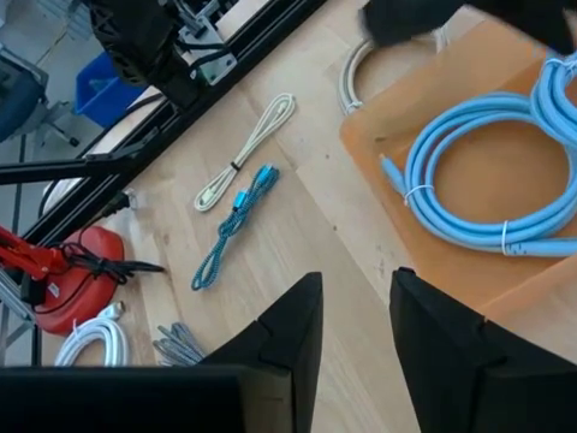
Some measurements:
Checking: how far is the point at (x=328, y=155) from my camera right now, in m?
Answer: roughly 0.404 metres
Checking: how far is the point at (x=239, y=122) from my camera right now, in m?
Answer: roughly 0.515 metres
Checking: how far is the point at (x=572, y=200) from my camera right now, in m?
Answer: roughly 0.245 metres
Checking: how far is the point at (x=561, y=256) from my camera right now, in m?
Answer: roughly 0.241 metres
